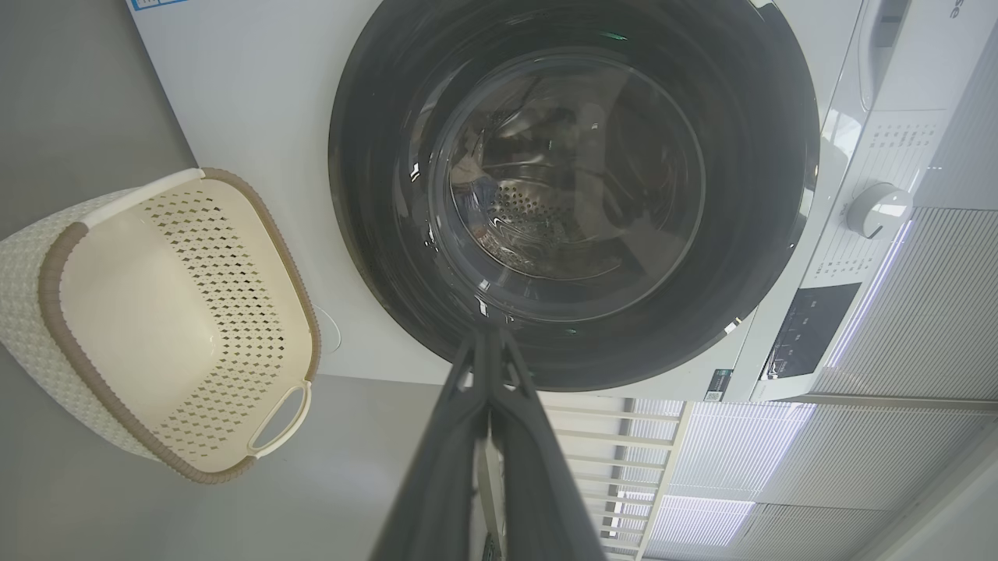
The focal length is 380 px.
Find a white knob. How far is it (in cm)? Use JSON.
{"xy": [876, 211], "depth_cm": 38.0}
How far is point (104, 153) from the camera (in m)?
0.384
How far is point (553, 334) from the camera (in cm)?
50.5
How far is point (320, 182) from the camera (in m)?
0.439
